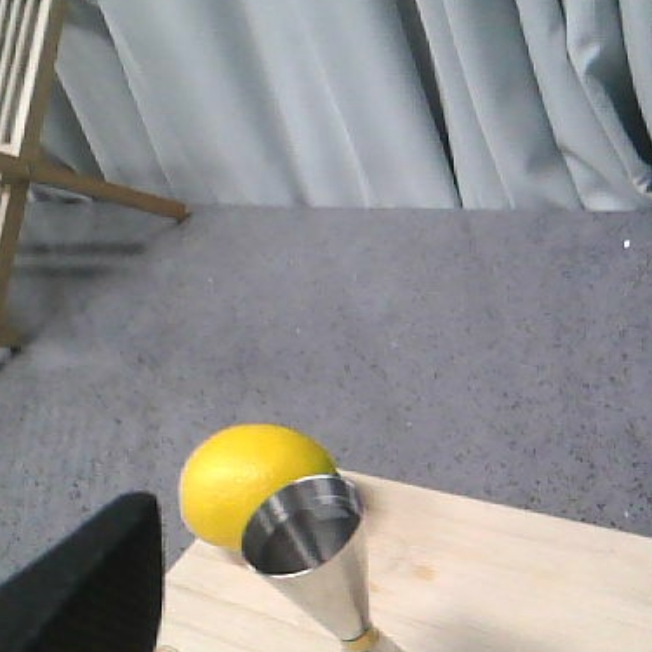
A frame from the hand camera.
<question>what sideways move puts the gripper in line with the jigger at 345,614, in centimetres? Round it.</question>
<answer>3 centimetres left.</answer>
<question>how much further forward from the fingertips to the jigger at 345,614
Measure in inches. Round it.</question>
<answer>Approx. 6 inches.</answer>
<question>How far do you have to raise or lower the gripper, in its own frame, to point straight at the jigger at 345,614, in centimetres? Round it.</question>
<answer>14 centimetres down.</answer>
